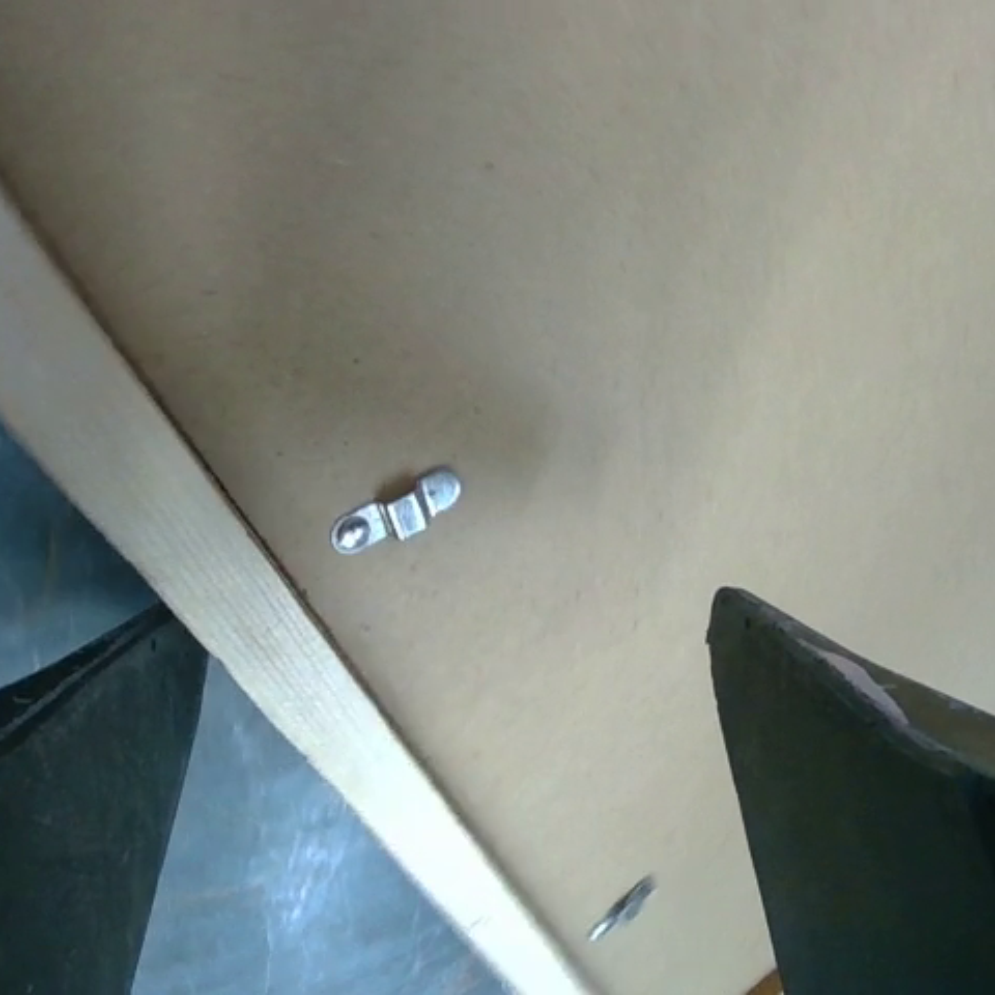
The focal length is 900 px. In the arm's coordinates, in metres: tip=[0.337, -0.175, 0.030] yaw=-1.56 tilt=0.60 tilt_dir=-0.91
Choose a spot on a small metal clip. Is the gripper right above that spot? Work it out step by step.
Small metal clip: pixel (382, 519)
Where the gripper would land: (416, 568)
Gap right in the picture ≈ -0.006 m
Gap up in the picture ≈ 0.012 m
Picture right, in the arm's axes = (cos(yaw), sin(yaw)) = (cos(-1.56), sin(-1.56)) = (0.011, -1.000)
Picture up, in the arm's axes = (-sin(yaw), cos(yaw)) = (1.000, 0.011)
Move = gap right × picture right + gap up × picture up = -0.006 × (0.011, -1.000) + 0.012 × (1.000, 0.011) = (0.012, 0.006) m
Target = tip + move = (0.337, -0.175) + (0.012, 0.006) = (0.349, -0.169) m
Distance to move = √(0.012² + 0.006²) = 0.013 m
Lined up (within 0.02 m)? 0.013 < 0.02, so yes
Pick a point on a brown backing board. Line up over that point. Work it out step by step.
Brown backing board: pixel (809, 280)
Where the gripper would land: (416, 568)
Gap right in the picture ≈ 0.086 m
Gap up in the picture ≈ 0.039 m
Picture right, in the arm's axes = (cos(yaw), sin(yaw)) = (cos(-1.56), sin(-1.56)) = (0.011, -1.000)
Picture up, in the arm's axes = (-sin(yaw), cos(yaw)) = (1.000, 0.011)
Move = gap right × picture right + gap up × picture up = 0.086 × (0.011, -1.000) + 0.039 × (1.000, 0.011) = (0.040, -0.086) m
Target = tip + move = (0.337, -0.175) + (0.040, -0.086) = (0.377, -0.261) m
Distance to move = √(0.040² + (-0.086)²) = 0.095 m
Lined up already (within 0.02 m)? 0.095 ≥ 0.02, so no
